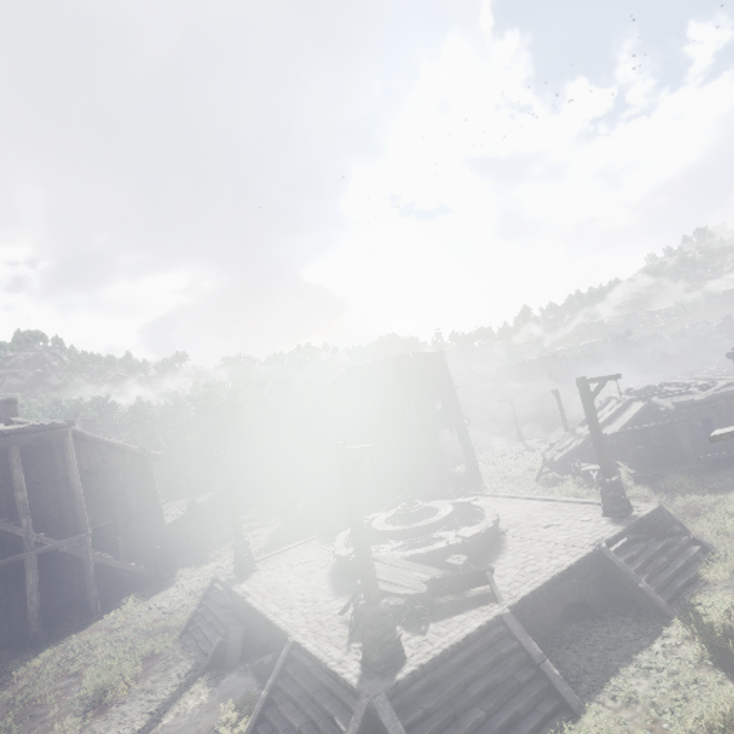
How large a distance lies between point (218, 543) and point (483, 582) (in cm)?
2125

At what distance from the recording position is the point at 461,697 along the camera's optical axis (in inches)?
379

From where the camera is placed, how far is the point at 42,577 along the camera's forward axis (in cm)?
2283

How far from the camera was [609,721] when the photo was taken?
938 cm

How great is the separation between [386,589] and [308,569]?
573 cm

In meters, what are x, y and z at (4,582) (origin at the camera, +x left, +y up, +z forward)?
(16.49, -9.81, 21.67)

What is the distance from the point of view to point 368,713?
905cm

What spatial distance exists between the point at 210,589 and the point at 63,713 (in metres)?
5.36

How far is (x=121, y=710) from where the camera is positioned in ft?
45.6

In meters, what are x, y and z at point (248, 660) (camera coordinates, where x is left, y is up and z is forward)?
(3.72, -9.26, 15.04)

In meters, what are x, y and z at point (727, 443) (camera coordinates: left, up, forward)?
(-18.81, -4.04, 23.79)

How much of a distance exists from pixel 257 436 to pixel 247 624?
25902 mm

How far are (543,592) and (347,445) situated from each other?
650cm

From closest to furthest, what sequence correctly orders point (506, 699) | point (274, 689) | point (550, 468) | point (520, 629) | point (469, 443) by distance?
1. point (506, 699)
2. point (520, 629)
3. point (274, 689)
4. point (550, 468)
5. point (469, 443)

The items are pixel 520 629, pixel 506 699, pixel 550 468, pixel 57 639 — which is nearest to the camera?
pixel 506 699

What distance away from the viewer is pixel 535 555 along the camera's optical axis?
46.4ft

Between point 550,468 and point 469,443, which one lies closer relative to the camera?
point 550,468

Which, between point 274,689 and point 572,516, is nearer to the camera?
point 274,689

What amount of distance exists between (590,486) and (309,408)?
67.4 ft

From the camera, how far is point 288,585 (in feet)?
53.8

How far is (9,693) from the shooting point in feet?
56.4

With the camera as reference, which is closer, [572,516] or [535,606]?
[535,606]

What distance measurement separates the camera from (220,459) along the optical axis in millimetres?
19644
